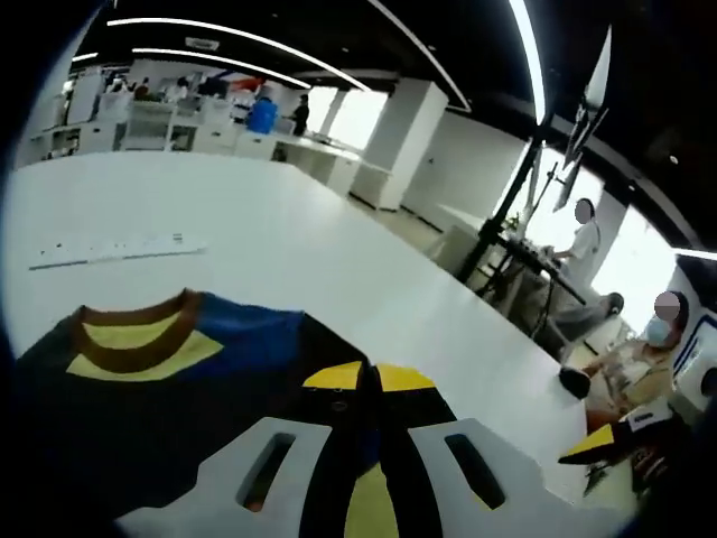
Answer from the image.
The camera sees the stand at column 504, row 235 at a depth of 583 mm.
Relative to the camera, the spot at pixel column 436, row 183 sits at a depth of 4378 mm.
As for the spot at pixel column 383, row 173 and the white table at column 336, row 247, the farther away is the spot at pixel column 383, row 173.
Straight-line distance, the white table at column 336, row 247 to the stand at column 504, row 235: 475 mm.
